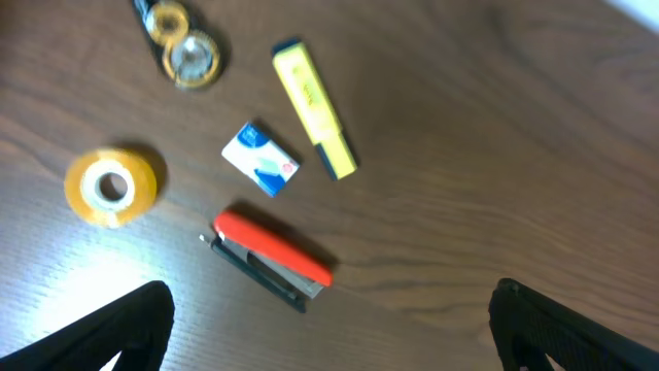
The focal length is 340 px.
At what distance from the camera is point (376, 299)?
29.4 cm

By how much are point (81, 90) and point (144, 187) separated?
0.286 feet

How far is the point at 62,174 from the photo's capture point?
24.7cm

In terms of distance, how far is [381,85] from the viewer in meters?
0.285

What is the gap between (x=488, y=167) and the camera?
0.306m

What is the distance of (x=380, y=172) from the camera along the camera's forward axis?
0.288 meters

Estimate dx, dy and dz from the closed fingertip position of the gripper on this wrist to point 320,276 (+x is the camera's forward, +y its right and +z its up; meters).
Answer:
(0.169, -0.004, -0.038)

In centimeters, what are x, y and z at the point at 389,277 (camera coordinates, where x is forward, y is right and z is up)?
(29.5, 5.6, -8.3)

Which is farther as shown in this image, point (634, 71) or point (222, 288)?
point (634, 71)

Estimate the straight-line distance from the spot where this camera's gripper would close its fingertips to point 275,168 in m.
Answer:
0.173

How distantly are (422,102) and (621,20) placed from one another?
8.76 inches

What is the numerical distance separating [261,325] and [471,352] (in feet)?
0.651

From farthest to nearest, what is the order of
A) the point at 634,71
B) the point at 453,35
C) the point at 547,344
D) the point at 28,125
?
1. the point at 634,71
2. the point at 453,35
3. the point at 28,125
4. the point at 547,344

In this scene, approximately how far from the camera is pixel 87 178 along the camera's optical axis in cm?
23.4

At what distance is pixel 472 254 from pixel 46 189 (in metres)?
0.353

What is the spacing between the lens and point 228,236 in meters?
0.249

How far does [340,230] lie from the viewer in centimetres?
28.5

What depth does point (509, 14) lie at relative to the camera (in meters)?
0.302

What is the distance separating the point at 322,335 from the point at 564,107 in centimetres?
30.9

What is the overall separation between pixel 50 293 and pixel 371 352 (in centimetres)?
26.1

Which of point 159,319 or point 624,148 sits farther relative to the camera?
point 624,148

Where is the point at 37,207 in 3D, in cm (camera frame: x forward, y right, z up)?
(24.5, -21.4, -1.7)

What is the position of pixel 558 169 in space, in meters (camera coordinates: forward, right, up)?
(0.319, 0.224, 0.014)

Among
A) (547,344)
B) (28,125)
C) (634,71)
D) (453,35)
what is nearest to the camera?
(547,344)

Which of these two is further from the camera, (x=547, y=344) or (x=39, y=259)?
(x=39, y=259)

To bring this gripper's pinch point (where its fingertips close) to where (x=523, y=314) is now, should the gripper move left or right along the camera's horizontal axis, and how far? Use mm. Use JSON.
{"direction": "right", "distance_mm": 47}

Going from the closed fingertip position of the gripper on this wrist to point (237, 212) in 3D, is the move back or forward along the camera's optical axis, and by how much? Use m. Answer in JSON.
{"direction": "forward", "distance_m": 0.174}
